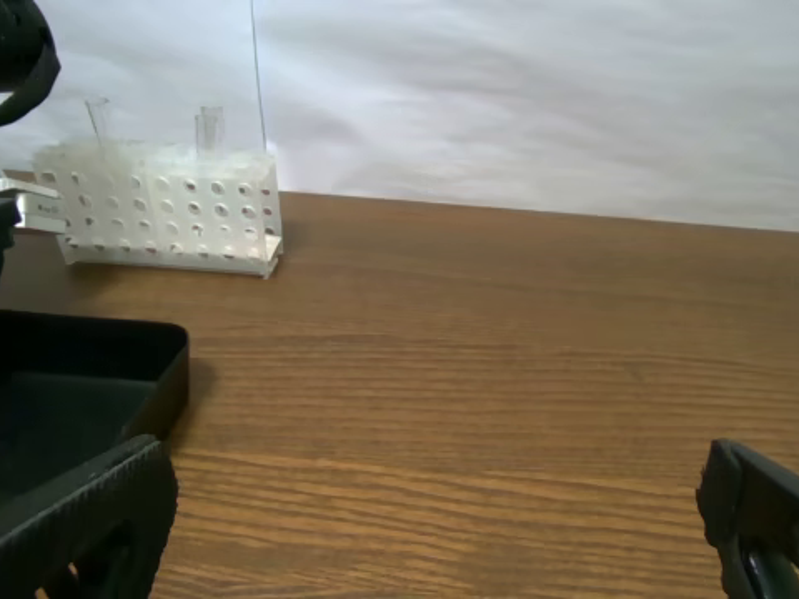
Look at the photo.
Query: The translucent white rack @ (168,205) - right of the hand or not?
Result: No.
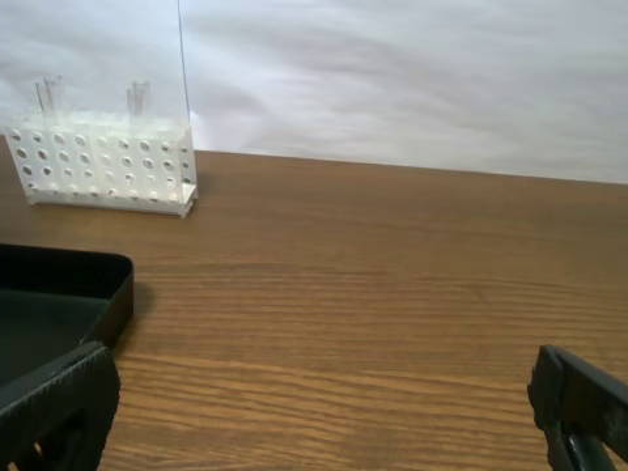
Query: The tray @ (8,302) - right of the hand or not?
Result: No.
